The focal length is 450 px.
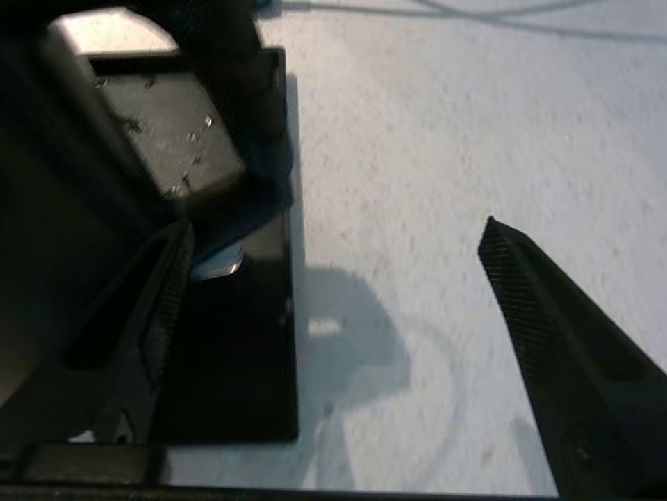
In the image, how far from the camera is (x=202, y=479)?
0.205 meters

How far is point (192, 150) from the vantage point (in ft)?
0.916

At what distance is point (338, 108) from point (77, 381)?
26.4 cm

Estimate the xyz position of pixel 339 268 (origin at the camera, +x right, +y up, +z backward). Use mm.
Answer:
(3, -10, -257)

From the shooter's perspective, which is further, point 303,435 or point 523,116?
point 523,116

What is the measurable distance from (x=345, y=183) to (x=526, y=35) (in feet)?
0.620

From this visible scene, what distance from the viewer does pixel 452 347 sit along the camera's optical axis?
24.2cm

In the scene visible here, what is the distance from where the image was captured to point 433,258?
0.264 meters

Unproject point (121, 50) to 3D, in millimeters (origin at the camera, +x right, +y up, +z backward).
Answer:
(-146, 137, -298)

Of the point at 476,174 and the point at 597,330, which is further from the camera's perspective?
the point at 476,174

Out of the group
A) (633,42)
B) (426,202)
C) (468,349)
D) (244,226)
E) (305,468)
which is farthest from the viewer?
(633,42)

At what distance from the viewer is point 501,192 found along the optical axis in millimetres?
287

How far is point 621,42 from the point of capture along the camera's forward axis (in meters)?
0.345

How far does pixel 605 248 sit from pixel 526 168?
0.067 meters

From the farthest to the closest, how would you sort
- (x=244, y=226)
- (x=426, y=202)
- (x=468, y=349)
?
1. (x=426, y=202)
2. (x=468, y=349)
3. (x=244, y=226)

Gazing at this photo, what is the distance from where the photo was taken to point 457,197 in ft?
0.929

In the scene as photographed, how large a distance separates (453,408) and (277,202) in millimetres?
137

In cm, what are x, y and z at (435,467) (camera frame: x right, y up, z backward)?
(4.9, -10.4, -21.6)

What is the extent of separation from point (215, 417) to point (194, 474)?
0.027 m

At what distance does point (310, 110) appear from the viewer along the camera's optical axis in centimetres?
30.0

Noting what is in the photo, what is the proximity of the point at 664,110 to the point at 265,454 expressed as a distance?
0.344 meters

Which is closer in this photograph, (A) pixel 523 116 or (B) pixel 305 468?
(B) pixel 305 468

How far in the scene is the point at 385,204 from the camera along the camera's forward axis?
10.88 inches
